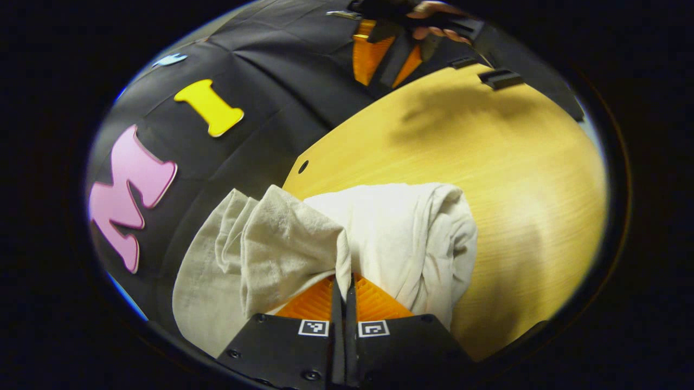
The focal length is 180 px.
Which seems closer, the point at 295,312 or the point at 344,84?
the point at 295,312

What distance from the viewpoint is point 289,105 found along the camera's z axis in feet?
1.799

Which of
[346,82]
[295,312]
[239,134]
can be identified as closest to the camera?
[295,312]

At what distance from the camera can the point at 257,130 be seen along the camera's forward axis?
494 mm

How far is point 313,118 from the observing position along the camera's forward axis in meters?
0.606

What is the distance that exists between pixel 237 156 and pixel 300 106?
326 millimetres

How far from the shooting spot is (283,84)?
50.0 centimetres

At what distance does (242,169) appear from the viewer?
438 mm

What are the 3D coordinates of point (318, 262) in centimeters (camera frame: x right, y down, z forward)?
(-2.1, 5.4, 12.0)

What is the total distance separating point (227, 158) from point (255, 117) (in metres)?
0.210

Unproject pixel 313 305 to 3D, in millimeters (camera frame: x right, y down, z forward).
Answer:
(-19, 71, 82)

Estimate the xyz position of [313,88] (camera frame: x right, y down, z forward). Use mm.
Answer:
(-127, -479, 535)

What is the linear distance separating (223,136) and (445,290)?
614 mm

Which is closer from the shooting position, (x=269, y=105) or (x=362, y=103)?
(x=269, y=105)

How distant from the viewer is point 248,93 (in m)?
0.444

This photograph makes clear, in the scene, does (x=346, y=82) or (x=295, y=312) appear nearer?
(x=295, y=312)

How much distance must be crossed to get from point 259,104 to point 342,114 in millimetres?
331

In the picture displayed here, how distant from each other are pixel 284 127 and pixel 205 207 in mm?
436

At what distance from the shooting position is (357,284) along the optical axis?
0.109m

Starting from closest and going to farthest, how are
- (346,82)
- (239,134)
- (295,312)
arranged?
(295,312), (239,134), (346,82)

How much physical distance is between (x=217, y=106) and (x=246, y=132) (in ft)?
0.542

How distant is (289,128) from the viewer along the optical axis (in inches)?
23.32

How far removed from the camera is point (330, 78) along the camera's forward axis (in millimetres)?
540
